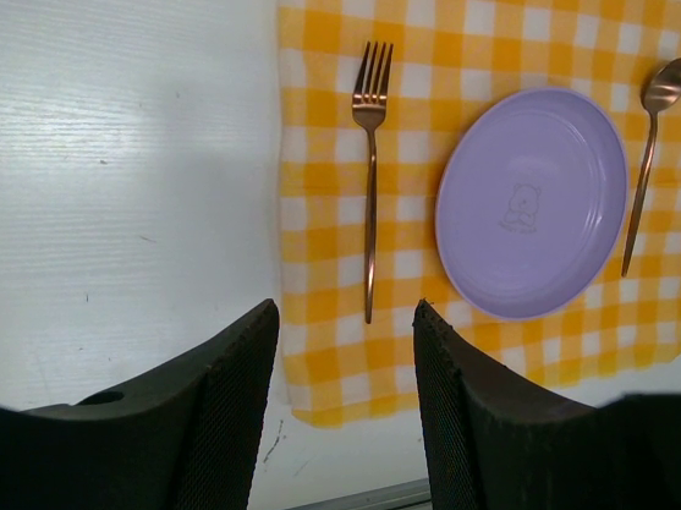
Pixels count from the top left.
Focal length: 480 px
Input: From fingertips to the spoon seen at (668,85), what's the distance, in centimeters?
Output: 44.5 centimeters
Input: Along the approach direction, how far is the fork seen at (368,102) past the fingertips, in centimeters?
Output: 22.8 centimeters
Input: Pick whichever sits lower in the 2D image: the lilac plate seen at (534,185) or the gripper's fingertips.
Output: the gripper's fingertips
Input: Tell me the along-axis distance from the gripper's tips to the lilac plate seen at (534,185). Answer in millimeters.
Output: 235 millimeters
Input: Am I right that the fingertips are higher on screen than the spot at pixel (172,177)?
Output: no
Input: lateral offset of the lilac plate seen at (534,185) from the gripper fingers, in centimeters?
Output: right 15.7 centimeters
